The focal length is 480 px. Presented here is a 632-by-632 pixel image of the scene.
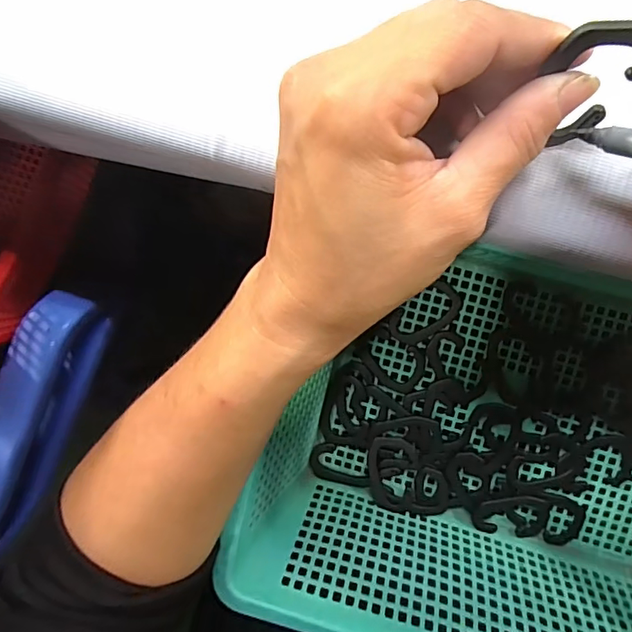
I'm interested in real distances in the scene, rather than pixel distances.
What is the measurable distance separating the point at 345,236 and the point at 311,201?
0.043 ft

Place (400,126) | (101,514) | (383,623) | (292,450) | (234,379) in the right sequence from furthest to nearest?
(292,450)
(383,623)
(101,514)
(234,379)
(400,126)

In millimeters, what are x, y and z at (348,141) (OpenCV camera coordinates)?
(8, -43, 113)

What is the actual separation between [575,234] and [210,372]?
14.0cm

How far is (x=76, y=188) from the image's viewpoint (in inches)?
17.63

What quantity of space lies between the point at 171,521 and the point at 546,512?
261 millimetres

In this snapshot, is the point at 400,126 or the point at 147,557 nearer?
the point at 400,126

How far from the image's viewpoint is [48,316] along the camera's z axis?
401 millimetres

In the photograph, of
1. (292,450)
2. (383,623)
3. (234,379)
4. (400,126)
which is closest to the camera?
(400,126)

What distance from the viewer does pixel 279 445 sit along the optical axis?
302mm

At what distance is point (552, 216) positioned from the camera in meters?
0.16

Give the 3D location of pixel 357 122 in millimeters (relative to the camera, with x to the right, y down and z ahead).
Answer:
(10, -47, 110)

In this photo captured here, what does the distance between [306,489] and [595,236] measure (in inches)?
10.79

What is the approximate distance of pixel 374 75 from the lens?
0.11 metres

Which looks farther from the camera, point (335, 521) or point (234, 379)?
point (335, 521)

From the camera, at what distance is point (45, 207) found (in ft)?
1.22

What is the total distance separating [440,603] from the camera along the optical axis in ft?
0.98

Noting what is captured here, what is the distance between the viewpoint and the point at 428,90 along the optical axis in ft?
0.36

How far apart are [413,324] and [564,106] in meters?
0.22

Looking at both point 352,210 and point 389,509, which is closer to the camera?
point 352,210

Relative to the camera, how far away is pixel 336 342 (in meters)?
0.16

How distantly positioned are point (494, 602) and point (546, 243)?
0.24 m

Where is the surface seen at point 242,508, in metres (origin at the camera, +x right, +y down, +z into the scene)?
(-0.036, 0.099, 0.281)
